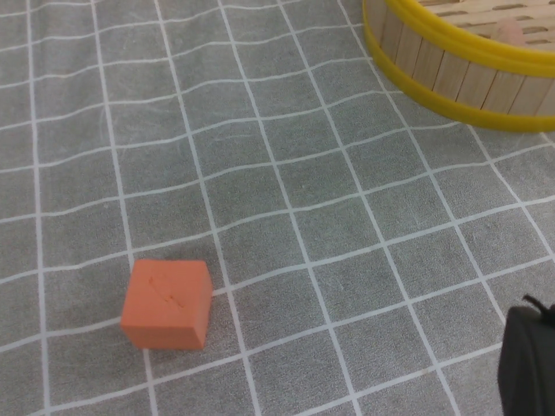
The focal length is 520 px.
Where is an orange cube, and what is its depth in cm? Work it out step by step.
Pixel: (167, 303)
Opposite edges: (165, 349), (167, 260)
Apparent span = sqrt((167 - 165)**2 + (349 - 260)**2) = 89 px
Actual span ~ 4.6 cm
Depth = focal length * actual span / apparent span = 520 * 4.6 / 89 = 26.9 cm
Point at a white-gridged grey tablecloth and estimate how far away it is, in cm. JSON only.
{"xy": [311, 230], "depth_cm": 32.0}
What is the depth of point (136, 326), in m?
0.247
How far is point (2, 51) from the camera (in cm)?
38.1
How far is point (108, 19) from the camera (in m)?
0.407
